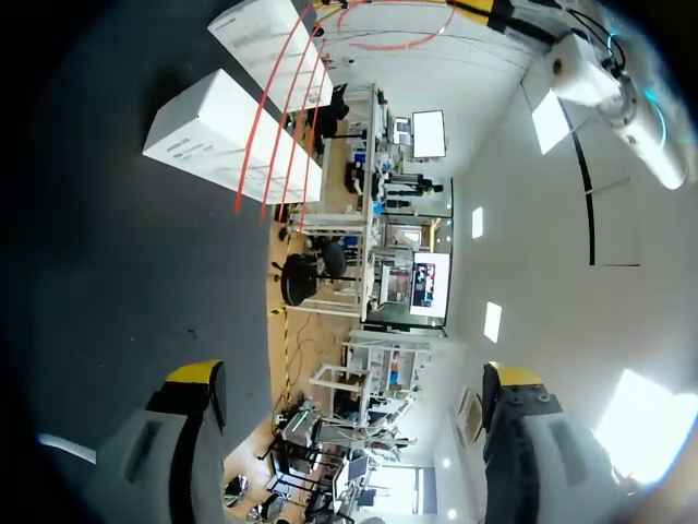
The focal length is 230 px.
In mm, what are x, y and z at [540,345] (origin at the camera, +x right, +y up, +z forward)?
(1992, -839, 1764)

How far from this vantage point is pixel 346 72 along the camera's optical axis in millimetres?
2208

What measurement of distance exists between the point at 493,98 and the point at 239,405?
3995mm

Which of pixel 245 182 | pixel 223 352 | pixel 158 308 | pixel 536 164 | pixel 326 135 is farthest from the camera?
pixel 536 164

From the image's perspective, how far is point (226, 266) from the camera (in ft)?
1.03

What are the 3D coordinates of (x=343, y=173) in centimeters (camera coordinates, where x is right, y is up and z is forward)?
(-19.8, 158.1, 364.3)

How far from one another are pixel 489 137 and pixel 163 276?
480.3cm

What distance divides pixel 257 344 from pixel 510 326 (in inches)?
128.97

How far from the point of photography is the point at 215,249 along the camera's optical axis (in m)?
0.29

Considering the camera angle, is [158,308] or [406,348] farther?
[406,348]

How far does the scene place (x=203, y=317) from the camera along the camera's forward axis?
0.27 meters

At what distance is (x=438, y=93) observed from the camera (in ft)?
8.02

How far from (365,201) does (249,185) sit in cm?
157.7

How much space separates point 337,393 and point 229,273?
172.69 inches

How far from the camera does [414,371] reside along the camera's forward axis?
163.61 inches

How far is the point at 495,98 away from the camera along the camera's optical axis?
2.20 metres

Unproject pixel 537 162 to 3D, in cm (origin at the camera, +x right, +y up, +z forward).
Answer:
(224.6, 129.4, 194.3)

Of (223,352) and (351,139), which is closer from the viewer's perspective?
(223,352)

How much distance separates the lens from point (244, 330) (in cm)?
36.4

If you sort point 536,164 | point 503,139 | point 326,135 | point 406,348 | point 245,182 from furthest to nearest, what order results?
point 406,348
point 503,139
point 536,164
point 326,135
point 245,182

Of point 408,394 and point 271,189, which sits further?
point 408,394

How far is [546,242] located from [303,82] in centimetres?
278.2

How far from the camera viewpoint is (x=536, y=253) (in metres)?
2.16
